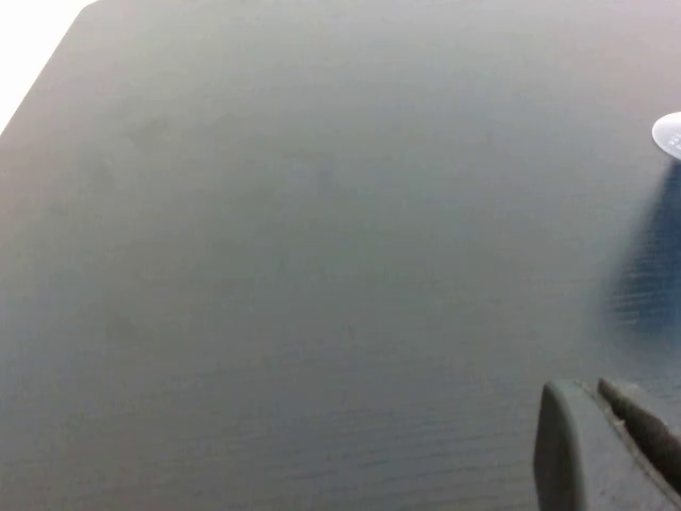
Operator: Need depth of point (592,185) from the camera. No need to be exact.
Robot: 11 in
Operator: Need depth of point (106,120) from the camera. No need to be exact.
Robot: 14 in
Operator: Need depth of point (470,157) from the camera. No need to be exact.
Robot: 12 in
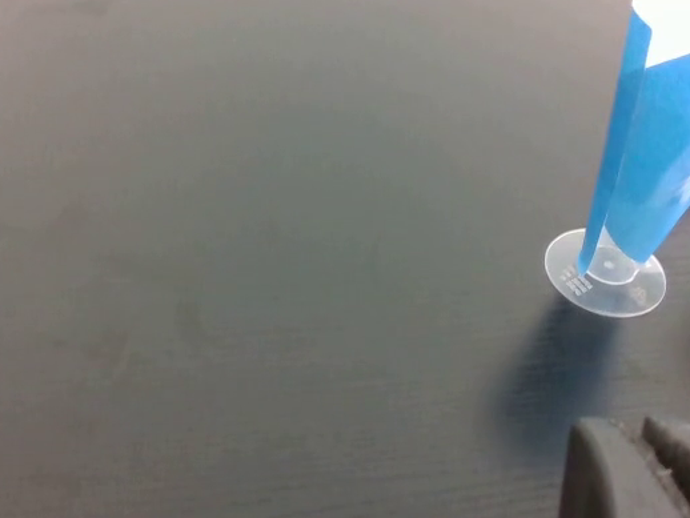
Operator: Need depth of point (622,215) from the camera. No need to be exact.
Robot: 13 in
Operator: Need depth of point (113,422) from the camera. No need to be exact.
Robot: 12 in
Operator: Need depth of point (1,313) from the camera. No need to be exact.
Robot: 13 in
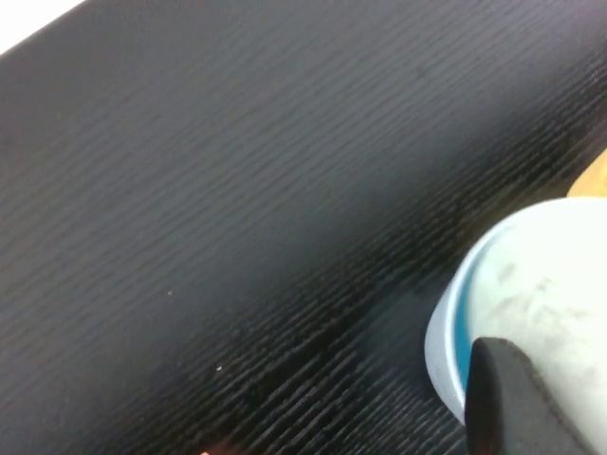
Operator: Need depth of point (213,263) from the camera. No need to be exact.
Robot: 10 in
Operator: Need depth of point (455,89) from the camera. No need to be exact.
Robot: 11 in
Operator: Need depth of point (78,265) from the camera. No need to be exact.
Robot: 10 in
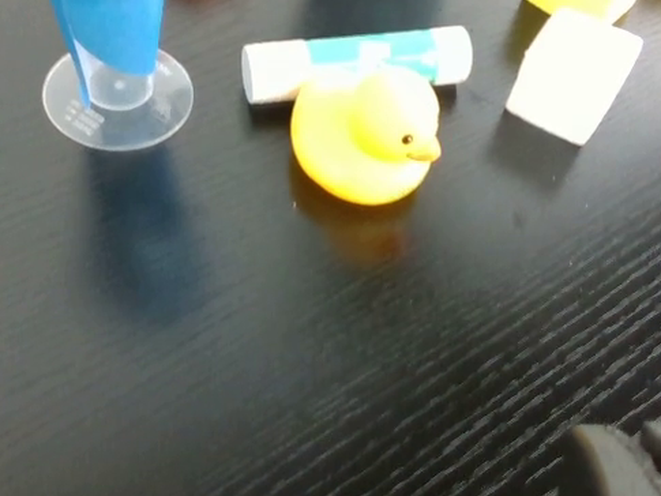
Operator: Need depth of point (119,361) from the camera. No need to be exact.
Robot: 10 in
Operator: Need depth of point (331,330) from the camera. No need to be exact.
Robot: 10 in
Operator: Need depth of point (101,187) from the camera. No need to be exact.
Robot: 11 in
